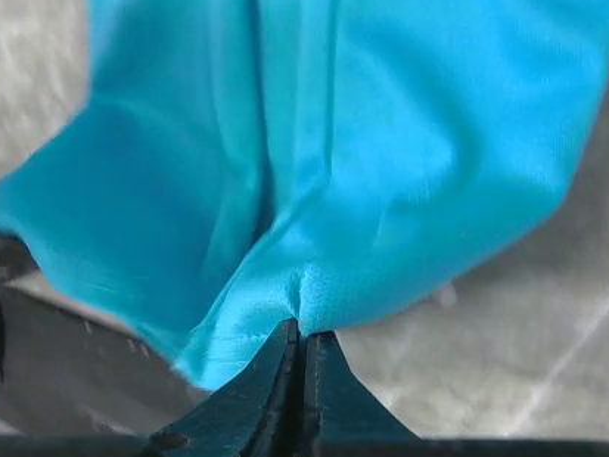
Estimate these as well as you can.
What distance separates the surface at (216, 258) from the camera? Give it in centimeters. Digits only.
23
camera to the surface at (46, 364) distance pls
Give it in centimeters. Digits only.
40
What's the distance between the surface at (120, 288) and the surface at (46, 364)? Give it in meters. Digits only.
0.24
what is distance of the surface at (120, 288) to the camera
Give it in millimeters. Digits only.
211
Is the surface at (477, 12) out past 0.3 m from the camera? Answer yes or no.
No
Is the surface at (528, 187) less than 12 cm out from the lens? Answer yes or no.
No
